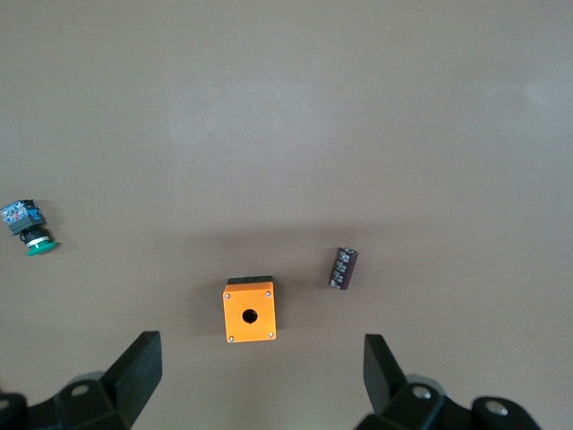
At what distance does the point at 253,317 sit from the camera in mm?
511

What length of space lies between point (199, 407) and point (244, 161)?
1.383ft

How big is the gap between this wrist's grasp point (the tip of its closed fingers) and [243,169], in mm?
392

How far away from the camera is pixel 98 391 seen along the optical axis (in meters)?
0.11

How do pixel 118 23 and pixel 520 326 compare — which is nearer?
pixel 118 23

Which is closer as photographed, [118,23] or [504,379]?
[118,23]

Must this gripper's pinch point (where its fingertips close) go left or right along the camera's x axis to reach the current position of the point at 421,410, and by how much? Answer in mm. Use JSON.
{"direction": "right", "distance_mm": 48}

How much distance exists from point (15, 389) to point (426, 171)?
0.75m

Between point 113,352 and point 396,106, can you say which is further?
point 113,352

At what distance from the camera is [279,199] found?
21.20 inches

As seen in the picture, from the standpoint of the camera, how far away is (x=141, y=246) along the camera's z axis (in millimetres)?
538

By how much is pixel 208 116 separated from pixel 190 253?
0.695 feet

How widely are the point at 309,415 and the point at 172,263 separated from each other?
1.160 feet

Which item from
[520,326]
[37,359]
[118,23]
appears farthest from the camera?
[520,326]

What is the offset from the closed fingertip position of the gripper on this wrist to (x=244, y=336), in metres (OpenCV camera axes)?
(-0.053, 0.115, 0.339)

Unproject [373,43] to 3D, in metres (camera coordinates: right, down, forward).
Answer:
(0.126, -0.256, 0.510)

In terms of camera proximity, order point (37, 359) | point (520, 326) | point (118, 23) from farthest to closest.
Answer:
point (520, 326)
point (37, 359)
point (118, 23)

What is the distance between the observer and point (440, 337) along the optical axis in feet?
1.94

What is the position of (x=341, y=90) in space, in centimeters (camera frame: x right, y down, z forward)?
(7.9, -18.8, 51.8)

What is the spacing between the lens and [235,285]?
0.52 m

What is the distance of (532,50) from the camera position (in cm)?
52.5

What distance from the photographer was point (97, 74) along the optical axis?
1.626ft

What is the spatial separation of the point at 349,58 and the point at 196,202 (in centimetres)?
31.5

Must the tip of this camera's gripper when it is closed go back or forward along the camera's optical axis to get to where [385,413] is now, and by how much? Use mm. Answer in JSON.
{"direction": "back", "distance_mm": 69}

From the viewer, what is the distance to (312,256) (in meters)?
0.56

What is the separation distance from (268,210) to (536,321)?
0.50 metres

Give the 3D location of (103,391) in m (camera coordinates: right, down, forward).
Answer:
(-0.059, 0.056, 0.109)
